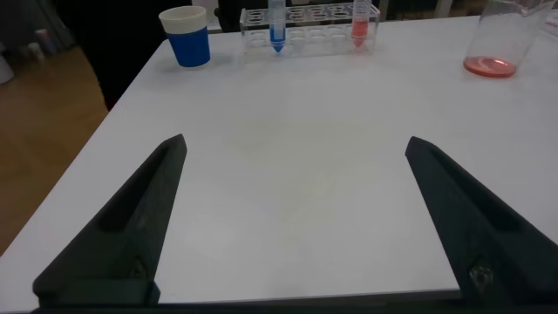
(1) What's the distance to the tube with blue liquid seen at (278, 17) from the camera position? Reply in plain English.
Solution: The tube with blue liquid seen at (278, 17) sits about 46.9 cm away.
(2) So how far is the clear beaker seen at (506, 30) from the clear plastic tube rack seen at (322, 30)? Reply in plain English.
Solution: Approximately 30.8 cm.
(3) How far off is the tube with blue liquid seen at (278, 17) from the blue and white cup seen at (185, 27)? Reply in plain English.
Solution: It's about 15.3 cm.
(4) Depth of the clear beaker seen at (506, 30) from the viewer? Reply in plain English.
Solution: 37.7 cm or so.
